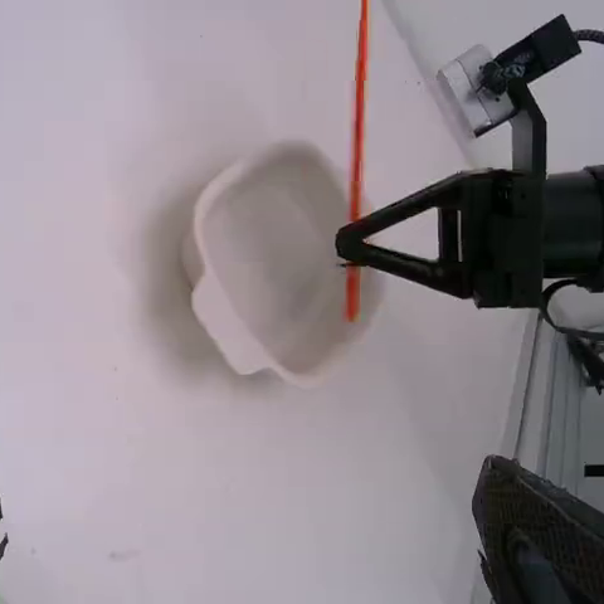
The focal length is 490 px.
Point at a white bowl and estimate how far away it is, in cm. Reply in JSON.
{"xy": [266, 271], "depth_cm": 36.4}
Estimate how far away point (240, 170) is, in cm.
31.9
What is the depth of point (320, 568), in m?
0.315
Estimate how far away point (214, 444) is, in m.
0.287
